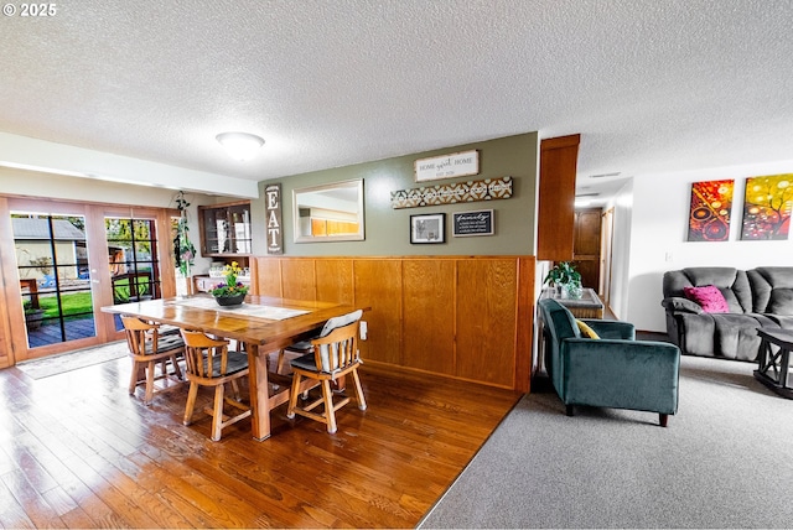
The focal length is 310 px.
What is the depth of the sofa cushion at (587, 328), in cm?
260.5
